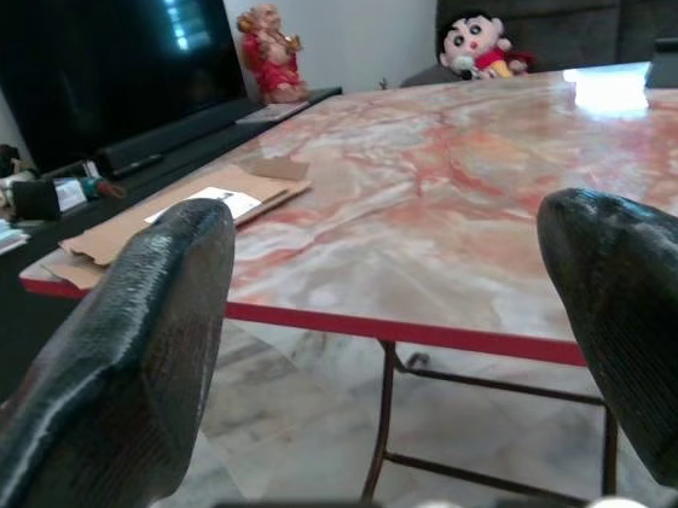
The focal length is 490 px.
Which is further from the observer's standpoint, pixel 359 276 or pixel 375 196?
pixel 375 196

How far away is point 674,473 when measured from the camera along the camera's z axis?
0.07 meters

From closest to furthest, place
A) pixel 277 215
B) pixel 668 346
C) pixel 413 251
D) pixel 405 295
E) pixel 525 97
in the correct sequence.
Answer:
pixel 668 346 < pixel 405 295 < pixel 413 251 < pixel 277 215 < pixel 525 97

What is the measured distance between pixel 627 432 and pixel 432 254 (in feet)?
1.16

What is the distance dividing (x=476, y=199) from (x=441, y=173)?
0.308 feet

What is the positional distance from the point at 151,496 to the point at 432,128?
77.7cm

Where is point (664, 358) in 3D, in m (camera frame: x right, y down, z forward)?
(0.044, 0.014, 0.067)

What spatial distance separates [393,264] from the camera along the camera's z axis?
0.42 meters

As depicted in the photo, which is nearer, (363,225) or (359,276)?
(359,276)

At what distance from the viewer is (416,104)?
970mm

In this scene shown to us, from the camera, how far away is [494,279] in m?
0.37

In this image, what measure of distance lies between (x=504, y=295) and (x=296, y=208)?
0.29 m

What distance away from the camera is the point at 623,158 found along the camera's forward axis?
1.712ft

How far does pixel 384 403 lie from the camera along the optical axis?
919mm

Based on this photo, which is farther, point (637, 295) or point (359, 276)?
point (359, 276)

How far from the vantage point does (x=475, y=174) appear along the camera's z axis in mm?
569

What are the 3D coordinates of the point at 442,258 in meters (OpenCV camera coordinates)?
(0.088, 0.004, 0.415)

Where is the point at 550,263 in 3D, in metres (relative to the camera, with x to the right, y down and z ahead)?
(0.042, 0.002, 0.098)

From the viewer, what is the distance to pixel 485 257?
40.5 centimetres

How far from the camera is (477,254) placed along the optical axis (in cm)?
41.3

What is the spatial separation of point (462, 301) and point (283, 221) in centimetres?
24.5

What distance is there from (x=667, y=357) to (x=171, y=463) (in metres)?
0.07

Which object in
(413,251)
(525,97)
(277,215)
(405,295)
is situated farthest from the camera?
(525,97)
